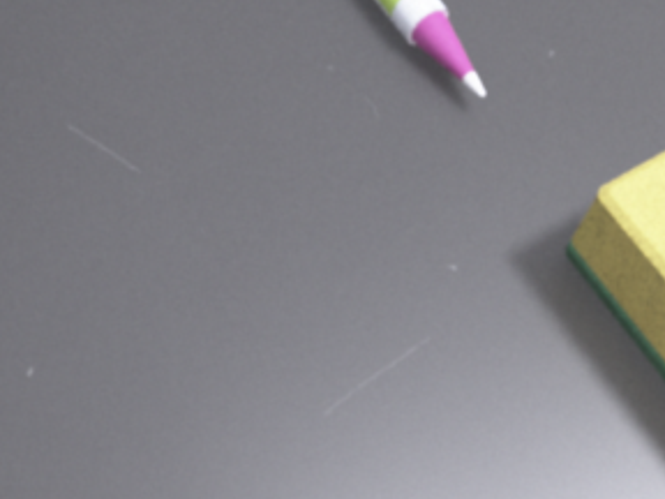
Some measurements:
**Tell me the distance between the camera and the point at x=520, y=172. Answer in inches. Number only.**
12.2

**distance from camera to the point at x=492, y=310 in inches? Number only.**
11.3

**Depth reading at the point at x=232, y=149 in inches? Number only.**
12.1

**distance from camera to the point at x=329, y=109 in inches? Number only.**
12.4

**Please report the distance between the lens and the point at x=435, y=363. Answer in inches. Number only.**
11.0

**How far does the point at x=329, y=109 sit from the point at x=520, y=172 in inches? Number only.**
2.4

